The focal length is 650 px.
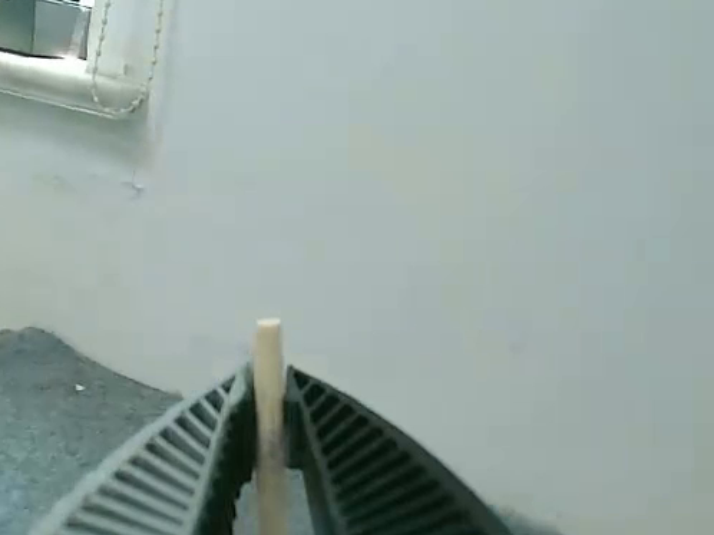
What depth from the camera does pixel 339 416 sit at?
0.355ft

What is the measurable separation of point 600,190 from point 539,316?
10.4 centimetres

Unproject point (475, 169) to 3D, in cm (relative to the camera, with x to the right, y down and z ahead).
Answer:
(8.4, -7.0, 47.4)

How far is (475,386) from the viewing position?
21.16 inches

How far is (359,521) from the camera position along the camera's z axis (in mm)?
86

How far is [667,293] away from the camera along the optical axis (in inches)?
18.41

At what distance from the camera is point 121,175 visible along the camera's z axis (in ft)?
1.797

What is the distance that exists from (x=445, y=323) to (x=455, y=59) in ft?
0.661

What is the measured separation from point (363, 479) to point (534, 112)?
1.305 feet

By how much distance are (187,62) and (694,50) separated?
1.140ft

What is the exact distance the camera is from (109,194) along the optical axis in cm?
55.7

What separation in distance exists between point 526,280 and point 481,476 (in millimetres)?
177

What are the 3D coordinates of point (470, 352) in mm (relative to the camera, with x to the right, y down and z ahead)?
(91, 67, 529)

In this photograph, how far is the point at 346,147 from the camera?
49.2 cm

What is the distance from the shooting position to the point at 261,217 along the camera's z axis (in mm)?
532

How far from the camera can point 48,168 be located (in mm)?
563

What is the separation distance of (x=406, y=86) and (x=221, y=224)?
191 millimetres

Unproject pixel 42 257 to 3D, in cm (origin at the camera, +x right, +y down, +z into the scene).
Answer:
(-28.9, -0.9, 58.6)
